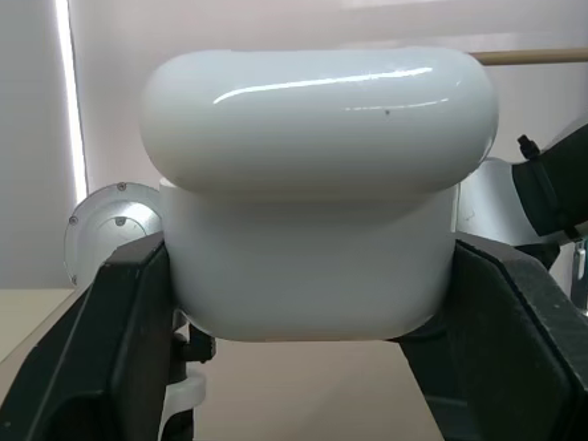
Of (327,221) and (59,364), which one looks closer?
(59,364)

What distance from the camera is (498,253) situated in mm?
86

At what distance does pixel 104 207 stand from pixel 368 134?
0.226 metres

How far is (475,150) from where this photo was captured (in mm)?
73

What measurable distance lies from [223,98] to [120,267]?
0.030 metres

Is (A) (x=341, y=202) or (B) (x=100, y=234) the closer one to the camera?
(A) (x=341, y=202)

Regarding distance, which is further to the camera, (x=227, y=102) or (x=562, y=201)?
(x=562, y=201)

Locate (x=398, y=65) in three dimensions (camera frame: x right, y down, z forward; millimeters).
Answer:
(14, -21, 72)

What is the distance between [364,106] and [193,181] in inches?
1.02

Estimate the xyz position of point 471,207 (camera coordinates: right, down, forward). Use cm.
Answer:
(9.3, -0.7, 28.0)

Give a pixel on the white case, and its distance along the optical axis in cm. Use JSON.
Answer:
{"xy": [315, 186], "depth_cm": 7.4}

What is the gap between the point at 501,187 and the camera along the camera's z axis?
0.286 meters

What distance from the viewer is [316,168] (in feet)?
0.235

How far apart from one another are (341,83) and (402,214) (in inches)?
0.98

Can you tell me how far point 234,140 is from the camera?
69mm

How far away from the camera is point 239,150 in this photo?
7.0 centimetres

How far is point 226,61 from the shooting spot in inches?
2.85

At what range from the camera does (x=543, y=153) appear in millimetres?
294
